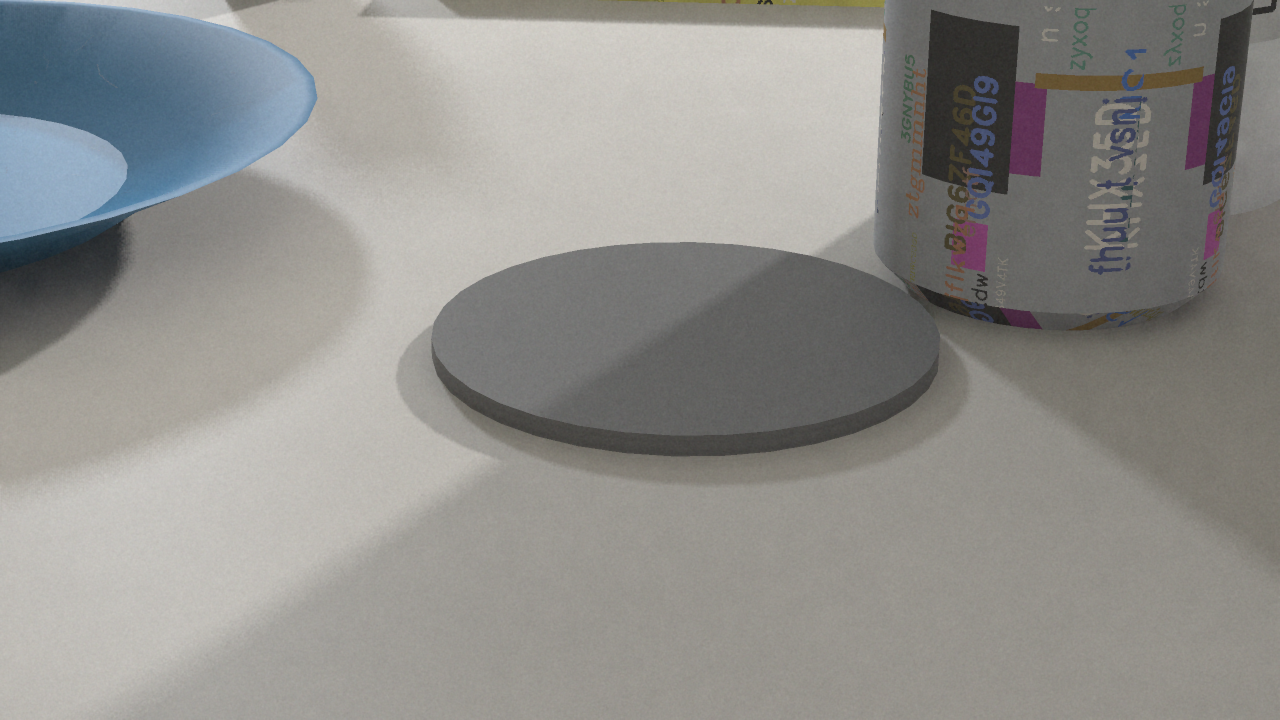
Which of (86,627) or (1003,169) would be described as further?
(1003,169)

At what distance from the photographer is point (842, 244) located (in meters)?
0.48

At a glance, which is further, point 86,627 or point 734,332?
point 734,332

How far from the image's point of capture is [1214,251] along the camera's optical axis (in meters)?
0.44

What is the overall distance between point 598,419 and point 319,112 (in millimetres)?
215

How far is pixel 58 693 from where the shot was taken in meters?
0.31

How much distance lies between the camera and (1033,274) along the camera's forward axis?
423 mm

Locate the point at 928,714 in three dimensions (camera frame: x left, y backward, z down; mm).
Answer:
(-40, -303, 49)

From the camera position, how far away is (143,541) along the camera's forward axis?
350mm

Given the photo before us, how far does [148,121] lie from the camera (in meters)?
0.53

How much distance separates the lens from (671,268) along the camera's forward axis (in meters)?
0.45

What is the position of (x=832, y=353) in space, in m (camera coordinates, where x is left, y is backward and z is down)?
(-0.036, -0.411, -0.001)

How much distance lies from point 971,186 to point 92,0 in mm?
358

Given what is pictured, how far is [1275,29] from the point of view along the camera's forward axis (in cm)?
48.4

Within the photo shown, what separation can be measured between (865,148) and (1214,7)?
0.471 feet

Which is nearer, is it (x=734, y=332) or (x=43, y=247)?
(x=734, y=332)

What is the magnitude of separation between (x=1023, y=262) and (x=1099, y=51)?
4.4cm
